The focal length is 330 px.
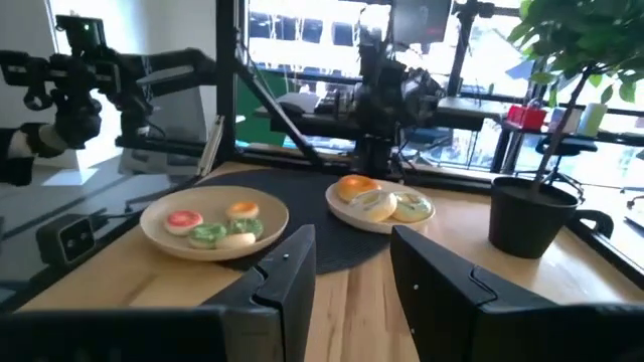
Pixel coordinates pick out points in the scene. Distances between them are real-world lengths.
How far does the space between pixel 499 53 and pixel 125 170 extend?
3.369 meters

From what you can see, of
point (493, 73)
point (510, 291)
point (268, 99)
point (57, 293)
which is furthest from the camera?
point (493, 73)

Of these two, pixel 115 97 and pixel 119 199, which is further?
pixel 119 199

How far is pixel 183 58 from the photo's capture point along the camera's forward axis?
30.92 inches

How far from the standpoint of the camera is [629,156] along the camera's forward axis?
3.247 m

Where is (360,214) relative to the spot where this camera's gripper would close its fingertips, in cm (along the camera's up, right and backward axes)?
(-3.2, 4.3, -40.6)

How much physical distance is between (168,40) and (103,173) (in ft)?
3.848

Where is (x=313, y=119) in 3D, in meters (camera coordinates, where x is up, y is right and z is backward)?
(0.202, -0.043, -1.046)

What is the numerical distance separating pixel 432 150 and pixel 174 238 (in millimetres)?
3487

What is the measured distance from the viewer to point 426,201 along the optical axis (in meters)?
0.585

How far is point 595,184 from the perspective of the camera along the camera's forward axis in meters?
3.375

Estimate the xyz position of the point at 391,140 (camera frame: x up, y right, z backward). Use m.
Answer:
(0.093, 0.142, -0.717)

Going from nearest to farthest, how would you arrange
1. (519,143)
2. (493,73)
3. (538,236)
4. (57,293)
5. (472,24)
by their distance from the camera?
(57,293) < (538,236) < (472,24) < (519,143) < (493,73)

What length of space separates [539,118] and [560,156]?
1316mm

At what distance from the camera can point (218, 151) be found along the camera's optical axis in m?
0.752

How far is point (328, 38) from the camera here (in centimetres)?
323.7

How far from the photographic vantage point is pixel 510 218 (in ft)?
1.602

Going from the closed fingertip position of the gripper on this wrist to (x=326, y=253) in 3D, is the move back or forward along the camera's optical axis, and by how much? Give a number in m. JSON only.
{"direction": "forward", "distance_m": 0.342}

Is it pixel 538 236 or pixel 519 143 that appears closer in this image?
pixel 538 236

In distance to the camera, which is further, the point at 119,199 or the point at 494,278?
the point at 119,199

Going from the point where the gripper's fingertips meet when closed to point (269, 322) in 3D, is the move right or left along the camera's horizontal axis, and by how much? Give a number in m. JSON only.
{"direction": "left", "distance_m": 0.020}

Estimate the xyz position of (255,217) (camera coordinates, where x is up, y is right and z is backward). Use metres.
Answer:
(-0.053, -0.108, -0.492)

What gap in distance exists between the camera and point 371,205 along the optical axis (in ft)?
1.701

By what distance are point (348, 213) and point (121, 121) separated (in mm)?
603

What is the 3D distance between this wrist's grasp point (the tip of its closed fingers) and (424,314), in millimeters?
35

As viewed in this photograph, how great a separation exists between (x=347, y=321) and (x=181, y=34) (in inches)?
112.35

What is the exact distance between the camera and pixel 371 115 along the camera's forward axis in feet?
1.823
